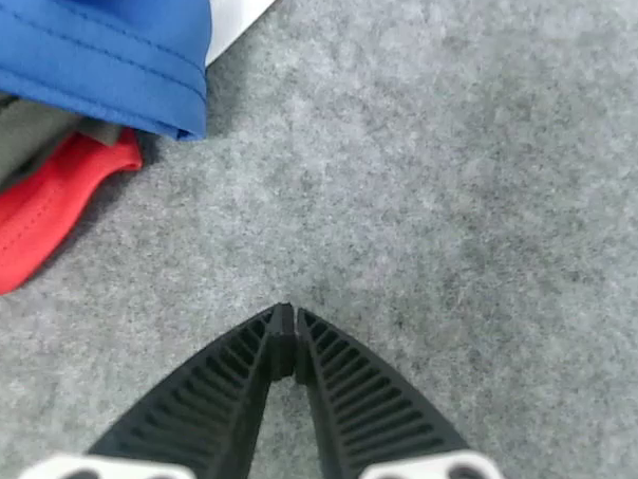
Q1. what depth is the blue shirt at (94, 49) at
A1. Looks like 106 mm.

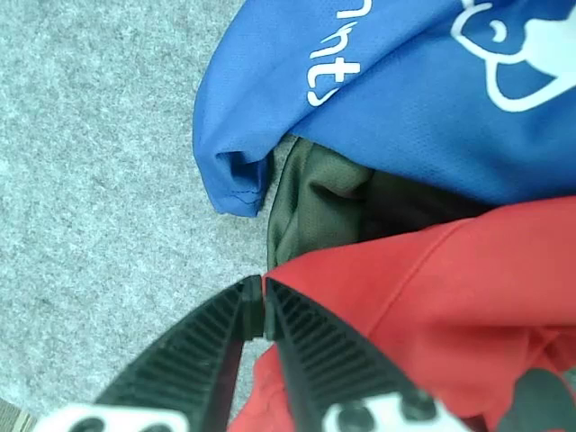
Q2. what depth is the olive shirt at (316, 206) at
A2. Looks like 159 mm.

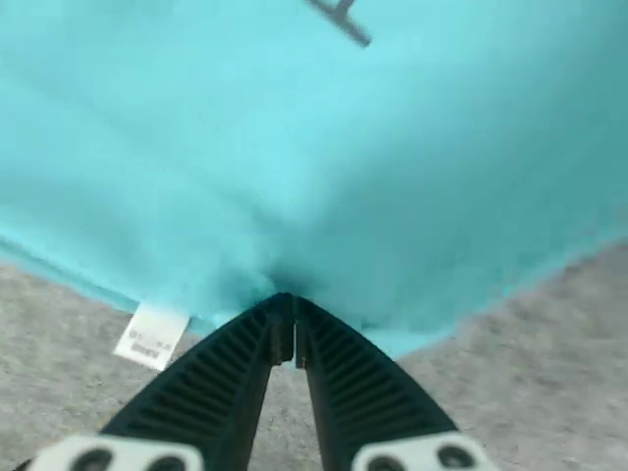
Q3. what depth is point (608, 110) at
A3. Looks like 117 mm.

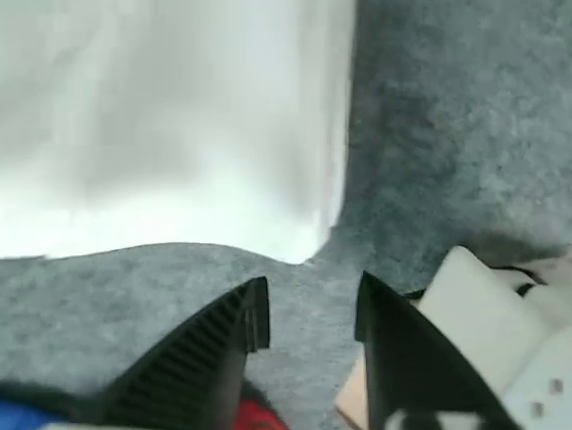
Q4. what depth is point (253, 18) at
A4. Looks like 133 mm.

